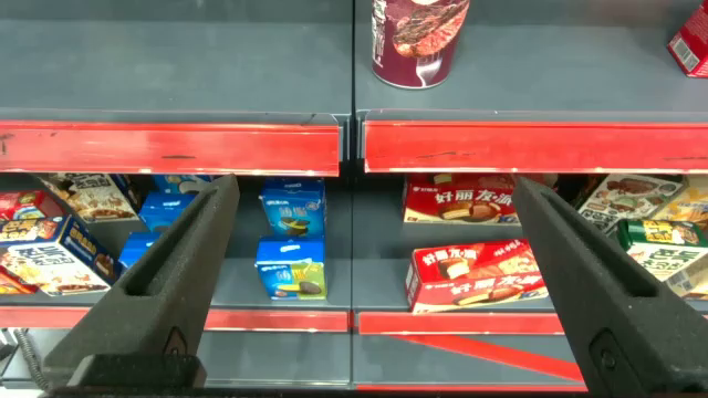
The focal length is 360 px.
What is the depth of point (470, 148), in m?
0.281
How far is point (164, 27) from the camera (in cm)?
35.9
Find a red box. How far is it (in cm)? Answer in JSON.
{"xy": [480, 274], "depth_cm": 52.1}
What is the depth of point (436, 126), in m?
0.273
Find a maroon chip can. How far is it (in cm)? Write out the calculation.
Location: (416, 25)
Edge pixels: (373, 44), (455, 44)
Size in the image = 455 − 373 = 82 px
Physical size ≈ 6.2 cm
Depth = focal length × physical size ÷ size in the image = 360 × 6.2 ÷ 82 = 27.2 cm
